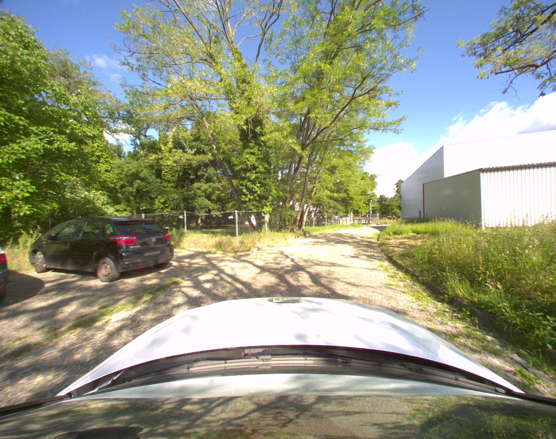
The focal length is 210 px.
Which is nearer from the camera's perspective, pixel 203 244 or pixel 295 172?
pixel 203 244

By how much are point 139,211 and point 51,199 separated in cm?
1469

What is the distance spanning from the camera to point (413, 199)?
64.8m

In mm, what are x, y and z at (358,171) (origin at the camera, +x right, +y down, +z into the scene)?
(9151, -5490, 24718)

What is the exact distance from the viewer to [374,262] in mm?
7424

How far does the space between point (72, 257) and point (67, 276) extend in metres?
0.61

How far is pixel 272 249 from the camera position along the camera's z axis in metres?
10.5

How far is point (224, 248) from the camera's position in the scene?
34.5 ft

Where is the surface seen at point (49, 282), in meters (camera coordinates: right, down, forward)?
(-5.92, 1.61, 5.29)

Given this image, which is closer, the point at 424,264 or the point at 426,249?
the point at 424,264

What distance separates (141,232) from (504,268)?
8128 millimetres

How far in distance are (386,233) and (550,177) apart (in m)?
9.66

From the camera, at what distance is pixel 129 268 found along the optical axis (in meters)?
5.28

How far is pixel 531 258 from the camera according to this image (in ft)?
11.5

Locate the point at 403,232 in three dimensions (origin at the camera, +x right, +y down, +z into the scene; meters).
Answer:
(8.95, 1.00, 15.30)

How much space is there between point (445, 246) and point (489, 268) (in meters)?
1.76

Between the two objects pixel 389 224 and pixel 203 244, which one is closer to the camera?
pixel 203 244

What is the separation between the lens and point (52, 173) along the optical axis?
987 cm

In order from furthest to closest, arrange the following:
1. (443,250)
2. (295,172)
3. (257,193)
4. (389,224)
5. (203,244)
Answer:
1. (389,224)
2. (295,172)
3. (257,193)
4. (203,244)
5. (443,250)

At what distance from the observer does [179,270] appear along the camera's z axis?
6.48 meters

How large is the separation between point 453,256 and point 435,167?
4921 cm

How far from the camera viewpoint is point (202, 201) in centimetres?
2867

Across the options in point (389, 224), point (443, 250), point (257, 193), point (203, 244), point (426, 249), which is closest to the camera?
point (443, 250)
